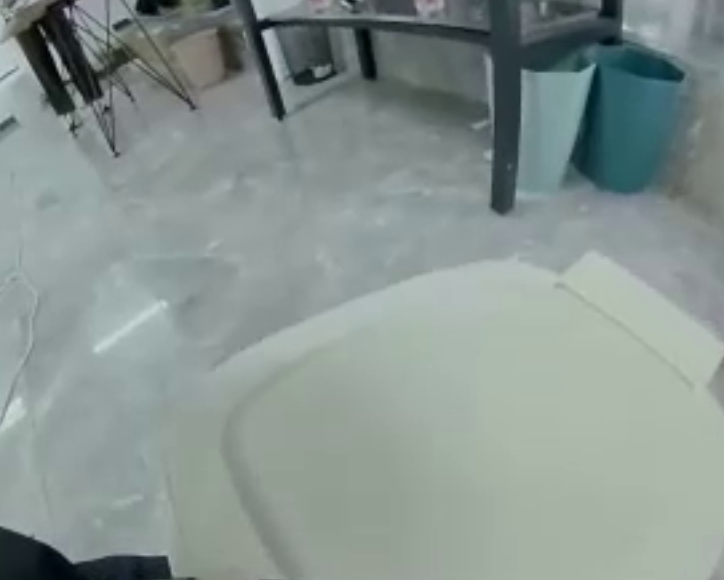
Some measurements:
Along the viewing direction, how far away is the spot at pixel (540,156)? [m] Depth: 0.945 m.
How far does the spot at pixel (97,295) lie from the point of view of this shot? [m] It's roughly 0.949 m from the lens.
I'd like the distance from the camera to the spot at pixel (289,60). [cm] Approximately 179.4 cm.
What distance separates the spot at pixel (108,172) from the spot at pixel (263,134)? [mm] Straight line: 742 mm.
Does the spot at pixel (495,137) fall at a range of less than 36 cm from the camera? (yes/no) no
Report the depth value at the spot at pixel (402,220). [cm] Its depth is about 99.0 cm.
